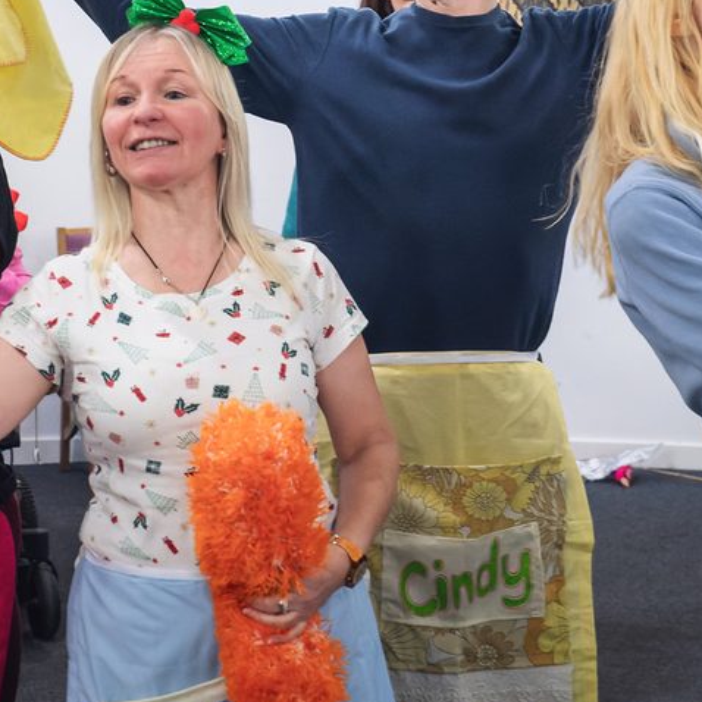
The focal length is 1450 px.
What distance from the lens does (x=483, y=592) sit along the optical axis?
198 cm

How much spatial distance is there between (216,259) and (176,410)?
19 cm

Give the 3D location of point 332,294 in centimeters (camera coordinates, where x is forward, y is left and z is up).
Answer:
(167, 2, 7)

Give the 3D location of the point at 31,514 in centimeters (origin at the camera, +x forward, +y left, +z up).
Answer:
(392, 87, -45)

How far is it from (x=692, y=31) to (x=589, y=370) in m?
4.42

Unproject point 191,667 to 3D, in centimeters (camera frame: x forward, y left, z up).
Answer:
(152, 17, -33)

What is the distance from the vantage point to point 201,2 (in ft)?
19.1

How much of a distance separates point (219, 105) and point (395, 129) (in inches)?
14.2

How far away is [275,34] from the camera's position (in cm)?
196

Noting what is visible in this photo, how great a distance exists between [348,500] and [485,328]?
0.41 m

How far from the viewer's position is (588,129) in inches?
78.5

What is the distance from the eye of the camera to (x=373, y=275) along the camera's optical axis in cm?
194

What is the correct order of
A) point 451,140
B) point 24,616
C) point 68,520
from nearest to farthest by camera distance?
point 451,140, point 24,616, point 68,520

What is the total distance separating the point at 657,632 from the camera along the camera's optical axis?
3.86 metres

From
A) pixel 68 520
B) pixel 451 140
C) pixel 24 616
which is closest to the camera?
pixel 451 140

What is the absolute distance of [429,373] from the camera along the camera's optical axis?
1960mm

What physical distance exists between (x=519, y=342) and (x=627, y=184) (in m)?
0.51

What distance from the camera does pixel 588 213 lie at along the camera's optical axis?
1.67m

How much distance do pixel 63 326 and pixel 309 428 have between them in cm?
29

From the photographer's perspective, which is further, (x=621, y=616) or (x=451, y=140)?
(x=621, y=616)

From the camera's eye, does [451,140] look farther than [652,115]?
Yes

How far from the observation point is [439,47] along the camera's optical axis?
198 cm

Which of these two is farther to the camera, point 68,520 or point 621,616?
point 68,520
